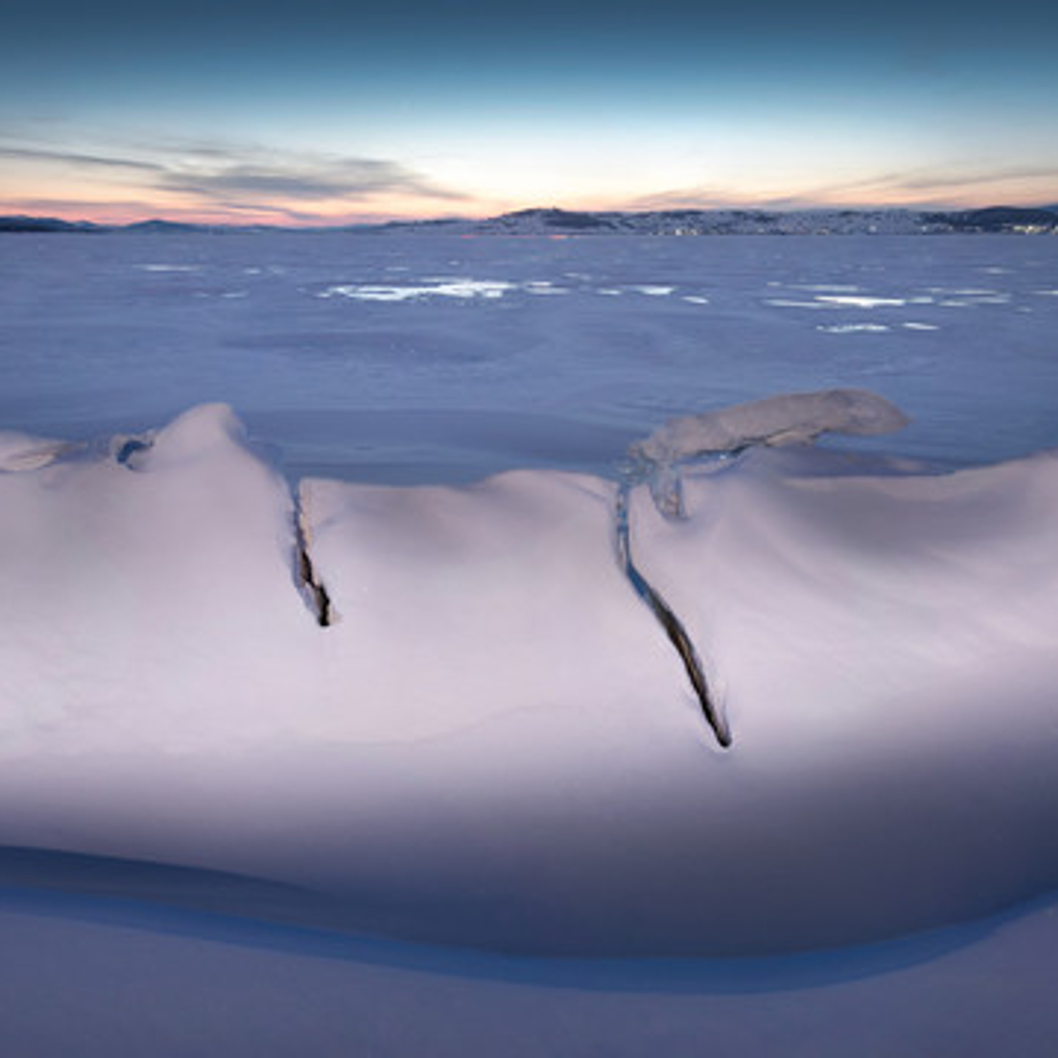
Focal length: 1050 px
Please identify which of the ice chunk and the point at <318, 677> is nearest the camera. The point at <318, 677> is in front.
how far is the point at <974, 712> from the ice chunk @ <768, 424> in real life Straight line: 174 centimeters.
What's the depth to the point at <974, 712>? It's 324 centimeters away.
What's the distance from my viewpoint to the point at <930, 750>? 319 centimeters or so.
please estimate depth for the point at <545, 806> Close to 309 centimeters.
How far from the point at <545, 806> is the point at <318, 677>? About 78 centimeters.
